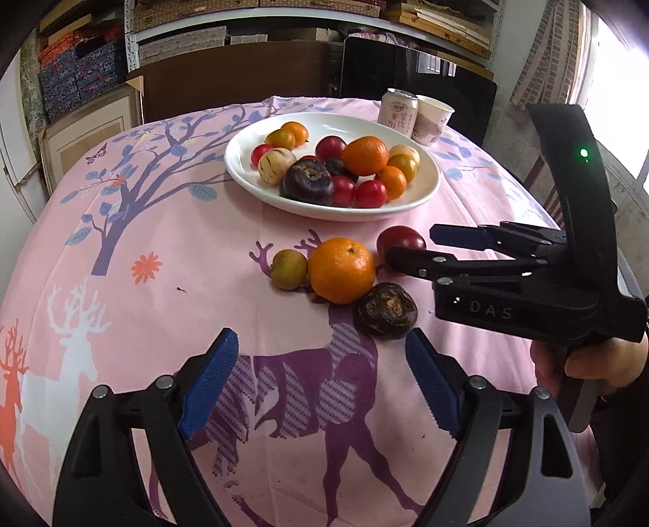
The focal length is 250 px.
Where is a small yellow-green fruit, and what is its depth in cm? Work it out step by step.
Location: (289, 270)
Edge pixels: (289, 249), (289, 290)
Size in pixels = 290 - 249 = 41 px
Physical size ≈ 2.9 cm
Depth = focal length * physical size / size in pixels = 250 * 2.9 / 41 = 17.7 cm
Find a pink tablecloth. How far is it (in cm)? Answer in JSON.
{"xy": [162, 211], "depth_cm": 22.4}
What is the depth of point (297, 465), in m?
0.11
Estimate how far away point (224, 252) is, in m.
0.20
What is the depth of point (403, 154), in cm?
27.0
